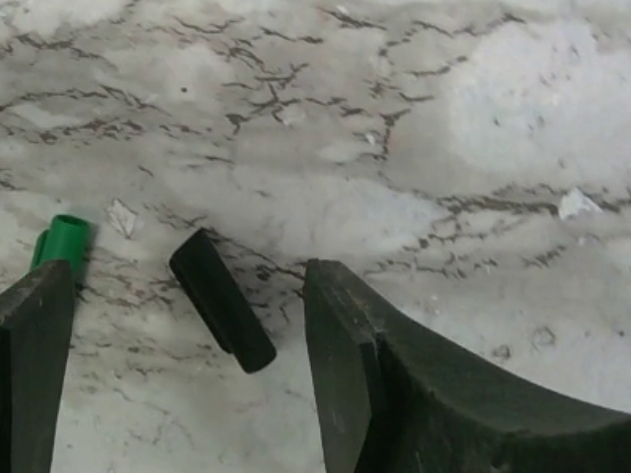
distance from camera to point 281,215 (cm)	19
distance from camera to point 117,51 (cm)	18
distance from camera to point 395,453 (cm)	8
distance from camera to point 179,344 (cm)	20
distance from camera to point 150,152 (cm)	19
